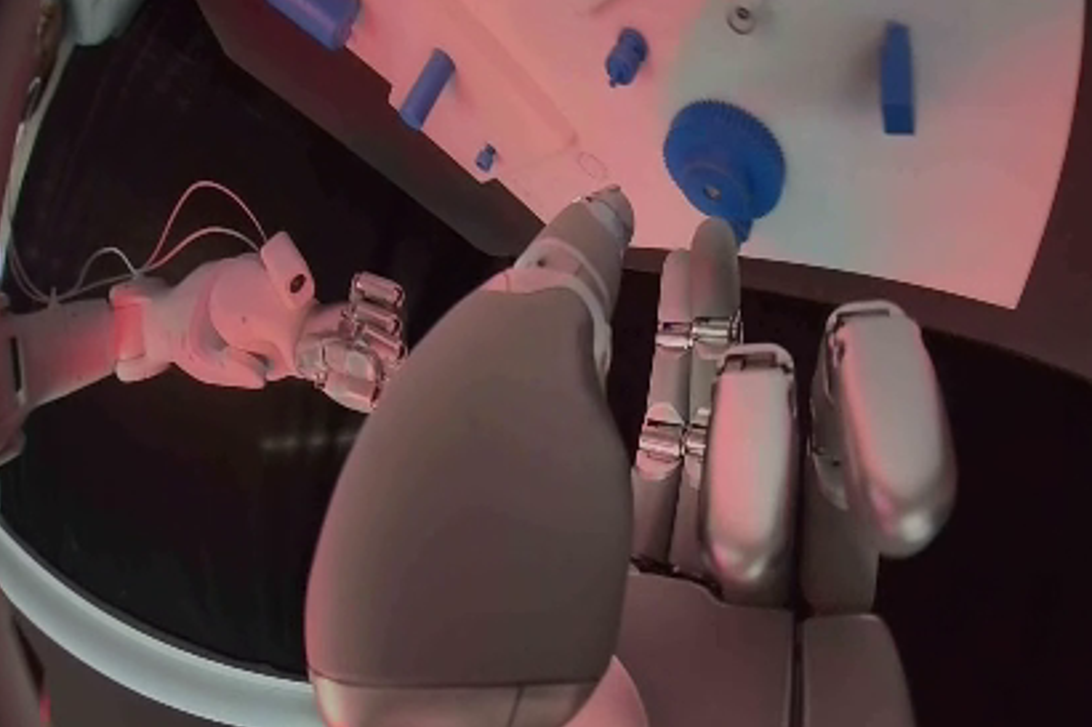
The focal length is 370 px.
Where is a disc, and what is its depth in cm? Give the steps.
Position in the image: (723, 161)
Endpoints: (674, 116), (773, 205)
Size in the image = sqrt((773 - 674)^2 + (205 - 116)^2) = 133 px
Actual size: about 6.0 cm
Depth = focal length * actual size / size in the image = 370 * 6.0 / 133 = 16.7 cm
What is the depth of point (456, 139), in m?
0.27
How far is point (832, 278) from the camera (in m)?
0.20
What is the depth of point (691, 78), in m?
0.14
